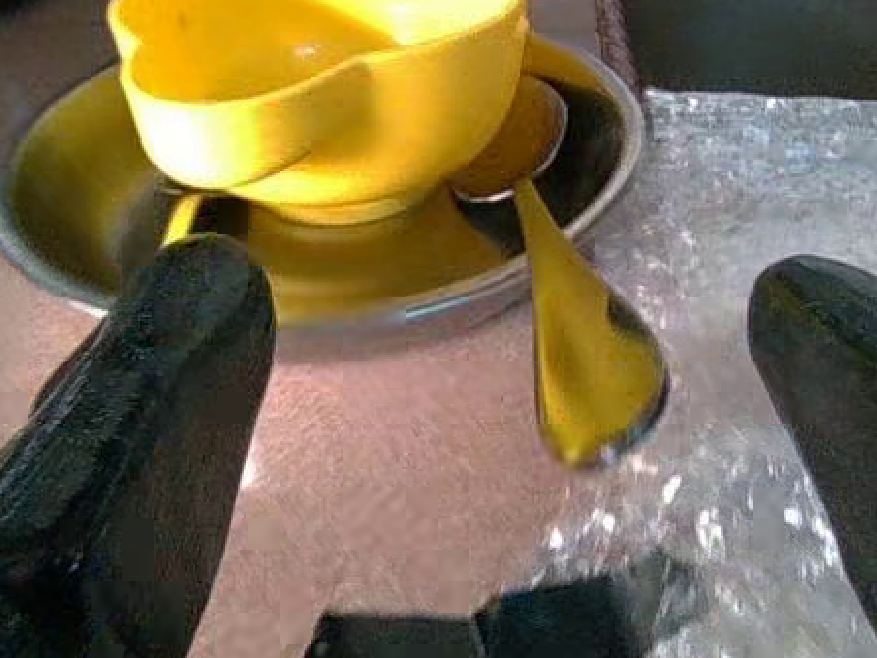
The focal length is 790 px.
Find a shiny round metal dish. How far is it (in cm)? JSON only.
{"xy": [77, 197], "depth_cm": 20.2}
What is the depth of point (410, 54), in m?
0.171
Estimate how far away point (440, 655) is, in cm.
12.6
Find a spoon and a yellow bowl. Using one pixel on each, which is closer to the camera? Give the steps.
Spoon: at (602, 383), depth ~ 13.3 cm
Yellow bowl: at (371, 73), depth ~ 16.8 cm
Compare the depths: 13.3 < 16.8
Closer: spoon
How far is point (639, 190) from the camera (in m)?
0.185
